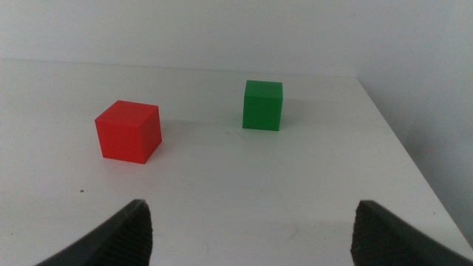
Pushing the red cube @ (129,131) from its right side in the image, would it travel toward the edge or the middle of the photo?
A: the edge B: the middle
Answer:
A
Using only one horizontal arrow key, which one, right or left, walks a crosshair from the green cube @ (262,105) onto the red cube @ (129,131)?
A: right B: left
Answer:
B
